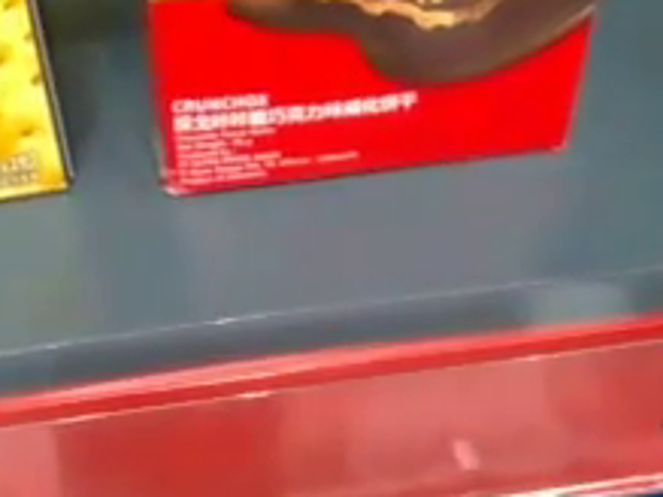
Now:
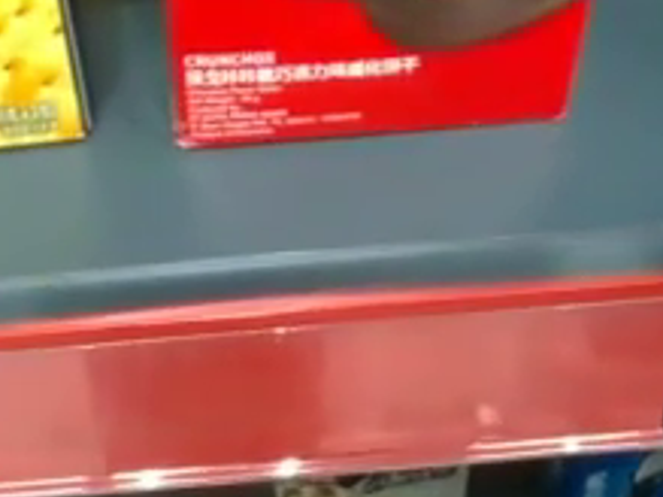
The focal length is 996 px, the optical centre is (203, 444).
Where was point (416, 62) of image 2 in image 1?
[413, 98]
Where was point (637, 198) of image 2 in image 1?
[649, 232]
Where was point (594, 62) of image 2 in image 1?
[588, 86]
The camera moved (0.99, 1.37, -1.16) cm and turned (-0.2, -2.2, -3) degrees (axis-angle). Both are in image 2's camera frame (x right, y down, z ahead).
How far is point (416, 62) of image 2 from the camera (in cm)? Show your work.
Match in image 1: (413, 98)
Lens distortion: small
With the camera's turn undone = (413, 98) rotated by (0.2, 2.2, 3) degrees = (472, 103)
Parallax in x = 472 - 416 = 56 px
Pixels from centre = 472 - 203 = 269 px
Depth = (focal length * move right - pixels from centre * move ahead) / parallax = (996 * 0.99 - 269 * (-1.16)) / 56 = (986.04 - (-312.04)) / 56 = 1298.08 / 56 = 23.2 cm
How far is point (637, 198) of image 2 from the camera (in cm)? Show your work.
Match in image 1: (649, 232)
Lens distortion: small
With the camera's turn undone = (649, 232) rotated by (0.2, 2.2, 3) degrees = (707, 250)
Parallax in x = 707 - 637 = 70 px
Pixels from centre = 707 - 203 = 504 px
Depth = (focal length * move right - pixels from centre * move ahead) / parallax = (996 * 0.99 - 504 * (-1.16)) / 70 = (986.04 - (-584.64)) / 70 = 1570.68 / 70 = 22.4 cm
